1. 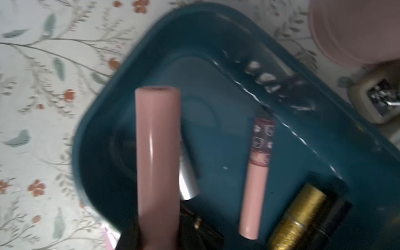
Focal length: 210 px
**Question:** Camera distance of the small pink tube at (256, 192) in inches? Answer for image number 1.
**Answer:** 8.1in.

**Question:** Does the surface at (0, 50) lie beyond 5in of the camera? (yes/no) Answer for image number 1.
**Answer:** Yes.

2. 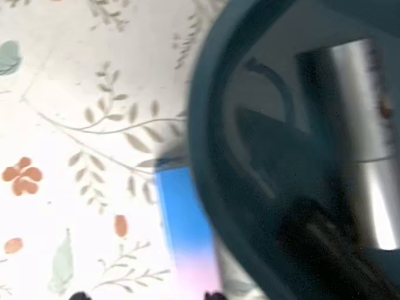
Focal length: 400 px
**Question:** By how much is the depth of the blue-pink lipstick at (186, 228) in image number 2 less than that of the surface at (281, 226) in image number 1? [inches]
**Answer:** 2.2in.

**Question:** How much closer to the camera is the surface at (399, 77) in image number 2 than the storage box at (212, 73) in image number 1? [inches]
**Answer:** 1.1in.

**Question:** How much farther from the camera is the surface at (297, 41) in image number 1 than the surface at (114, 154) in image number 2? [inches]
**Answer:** 1.8in.

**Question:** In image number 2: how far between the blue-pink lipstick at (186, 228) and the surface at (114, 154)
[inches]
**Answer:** 1.7in.

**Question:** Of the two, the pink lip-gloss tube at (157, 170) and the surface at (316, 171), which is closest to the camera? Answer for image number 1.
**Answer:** The pink lip-gloss tube at (157, 170).

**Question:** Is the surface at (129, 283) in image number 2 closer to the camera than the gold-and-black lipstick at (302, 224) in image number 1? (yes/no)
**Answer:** Yes.

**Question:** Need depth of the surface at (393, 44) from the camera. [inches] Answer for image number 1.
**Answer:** 7.0in.

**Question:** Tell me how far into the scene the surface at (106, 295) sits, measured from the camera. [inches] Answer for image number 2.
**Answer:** 7.2in.

